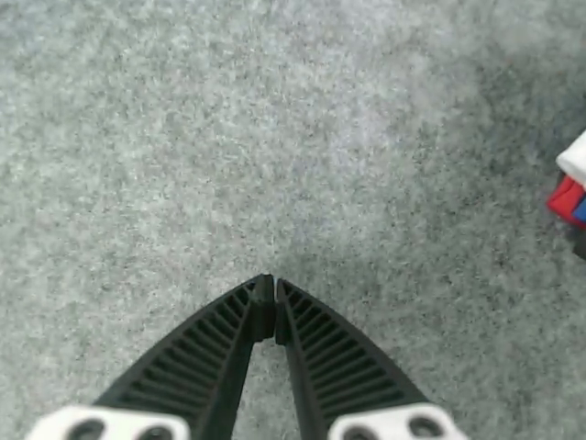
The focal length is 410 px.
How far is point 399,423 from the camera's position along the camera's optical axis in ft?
0.230

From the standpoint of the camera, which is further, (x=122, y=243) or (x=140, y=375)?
(x=122, y=243)

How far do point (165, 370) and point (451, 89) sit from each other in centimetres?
12.7

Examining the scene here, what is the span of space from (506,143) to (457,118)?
19 millimetres

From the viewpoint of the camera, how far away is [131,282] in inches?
5.50

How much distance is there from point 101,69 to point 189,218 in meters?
0.061

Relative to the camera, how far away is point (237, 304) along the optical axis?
11.4 centimetres

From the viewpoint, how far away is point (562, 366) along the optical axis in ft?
0.447

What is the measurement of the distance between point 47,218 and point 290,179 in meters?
0.083

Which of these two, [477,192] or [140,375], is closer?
[140,375]

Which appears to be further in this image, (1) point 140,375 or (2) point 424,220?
(2) point 424,220

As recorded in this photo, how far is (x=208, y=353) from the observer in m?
0.093

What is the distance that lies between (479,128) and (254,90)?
0.262 feet

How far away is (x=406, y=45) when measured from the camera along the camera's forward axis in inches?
5.79

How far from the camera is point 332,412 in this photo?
0.077 metres

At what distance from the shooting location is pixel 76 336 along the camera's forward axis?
13.8 centimetres

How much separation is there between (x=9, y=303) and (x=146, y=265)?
0.152 feet

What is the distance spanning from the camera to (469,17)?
0.485 feet

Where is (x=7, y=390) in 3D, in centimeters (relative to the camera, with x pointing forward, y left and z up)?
(13.6, 9.3, -5.6)

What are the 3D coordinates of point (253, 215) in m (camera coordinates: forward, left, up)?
(0.142, 0.014, 0.002)

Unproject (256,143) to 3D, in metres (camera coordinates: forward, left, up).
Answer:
(0.144, 0.013, 0.027)
